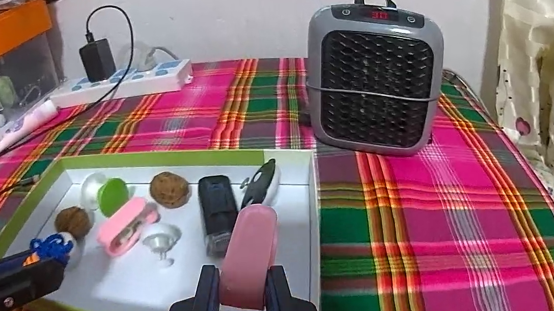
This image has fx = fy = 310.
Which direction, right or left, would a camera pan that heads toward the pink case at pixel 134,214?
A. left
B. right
A
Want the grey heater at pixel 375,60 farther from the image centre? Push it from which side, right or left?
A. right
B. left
B
